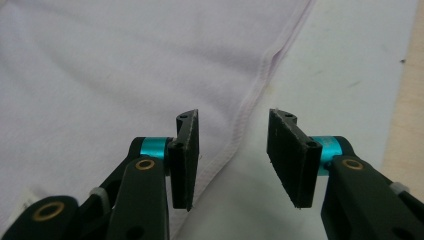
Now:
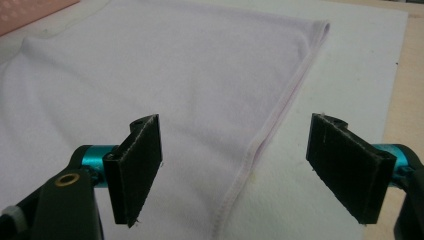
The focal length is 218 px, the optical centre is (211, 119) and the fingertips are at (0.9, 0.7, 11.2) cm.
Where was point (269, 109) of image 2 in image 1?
[282, 24]
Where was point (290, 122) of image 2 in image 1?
[306, 35]
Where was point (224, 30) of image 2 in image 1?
out of view
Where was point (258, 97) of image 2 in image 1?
[269, 15]
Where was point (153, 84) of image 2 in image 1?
[154, 14]
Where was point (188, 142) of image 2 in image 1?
[198, 61]
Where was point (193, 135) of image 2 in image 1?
[203, 54]
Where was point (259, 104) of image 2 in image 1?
[271, 21]
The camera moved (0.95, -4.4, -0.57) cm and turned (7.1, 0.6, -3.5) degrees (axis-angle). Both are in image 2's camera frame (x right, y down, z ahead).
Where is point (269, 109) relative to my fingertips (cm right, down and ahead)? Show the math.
In image 1: (282, 24)
Lens distortion: small
Without the rotation = (282, 24) rotated by (-7.1, -0.6, 3.5) degrees = (281, 59)
Disparity in y = 59 − 109 = -50 px
Pixels from centre = 59 − 119 = -60 px
Depth = (focal length × move down − pixels from centre × move ahead) ÷ disparity = (218 × (-4.4) − (-60) × (-0.57)) ÷ (-50) = (-959.2 − 34.2) ÷ (-50) = -993.4 ÷ (-50) = 19.9 cm
Right of the camera = (x − centre x) × depth ÷ focal length = (269 − 211) × 19.9 ÷ 218 = 5.3 cm
Down from the camera = (y − centre y) × depth ÷ focal length = (109 − 119) × 19.9 ÷ 218 = -0.9 cm
From the fingertips = (right, down, depth) − fingertips = (5.3, -0.9, 19.9) − (0.9, 0.7, 11.2) = (4.4, -1.6, 8.7) cm
If I closed now, would that point be between the fingertips? no
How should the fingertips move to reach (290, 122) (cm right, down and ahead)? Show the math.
In image 1: (306, 35)
Lens distortion: small
Without the rotation = (306, 35) rotated by (-7.1, -0.6, 3.5) degrees = (304, 71)
Disparity in y = 71 − 122 = -51 px
Pixels from centre = 71 − 119 = -48 px
Depth = (focal length × move down − pixels from centre × move ahead) ÷ disparity = (218 × (-4.4) − (-48) × (-0.57)) ÷ (-51) = (-959.2 − 27.36) ÷ (-51) = -986.56 ÷ (-51) = 19.3 cm
Right of the camera = (x − centre x) × depth ÷ focal length = (290 − 211) × 19.3 ÷ 218 = 7.0 cm
Down from the camera = (y − centre y) × depth ÷ focal length = (122 − 119) × 19.3 ÷ 218 = 0.3 cm
From the fingertips = (right, down, depth) − fingertips = (7.0, 0.3, 19.3) − (0.9, 0.7, 11.2) = (6.1, -0.4, 8.1) cm
If I closed now, would that point be between the fingertips? no
